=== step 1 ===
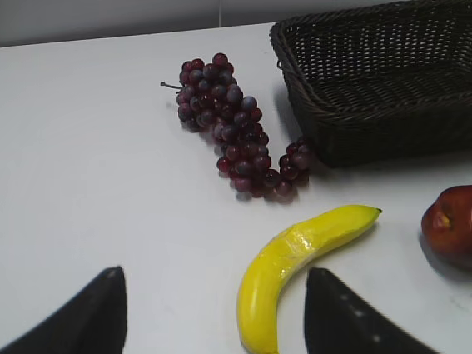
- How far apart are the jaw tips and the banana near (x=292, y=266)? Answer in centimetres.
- approx. 26.0 centimeters
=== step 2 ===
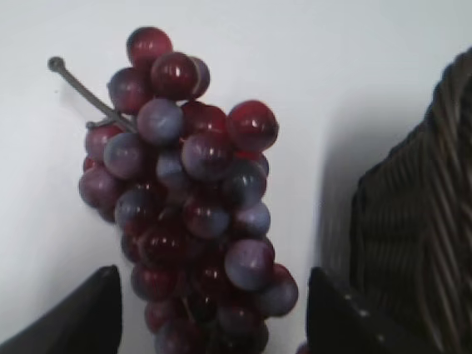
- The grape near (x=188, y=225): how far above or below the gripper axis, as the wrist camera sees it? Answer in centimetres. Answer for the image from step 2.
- up: 0.6 centimeters
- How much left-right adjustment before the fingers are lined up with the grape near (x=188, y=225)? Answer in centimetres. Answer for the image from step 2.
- left: 1.0 centimeters
